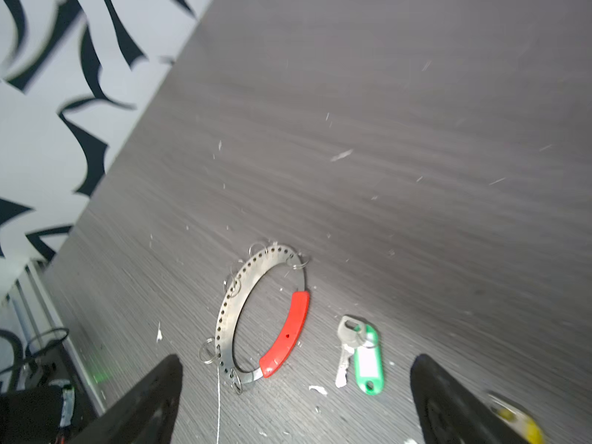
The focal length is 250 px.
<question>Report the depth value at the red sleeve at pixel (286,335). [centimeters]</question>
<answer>23.3 cm</answer>
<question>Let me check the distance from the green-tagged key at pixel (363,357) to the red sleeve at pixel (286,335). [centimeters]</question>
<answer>7.1 cm</answer>
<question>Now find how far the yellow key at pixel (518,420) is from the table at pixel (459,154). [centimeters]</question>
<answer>18.9 cm</answer>
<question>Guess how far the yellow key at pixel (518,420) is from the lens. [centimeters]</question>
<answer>15.6 cm</answer>
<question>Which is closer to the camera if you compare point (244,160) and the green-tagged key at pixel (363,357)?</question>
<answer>The green-tagged key at pixel (363,357)</answer>
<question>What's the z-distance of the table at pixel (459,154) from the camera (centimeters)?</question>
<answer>22.5 cm</answer>
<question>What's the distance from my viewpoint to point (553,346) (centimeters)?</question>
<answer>16.2 cm</answer>
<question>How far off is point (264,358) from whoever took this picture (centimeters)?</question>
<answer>23.4 cm</answer>
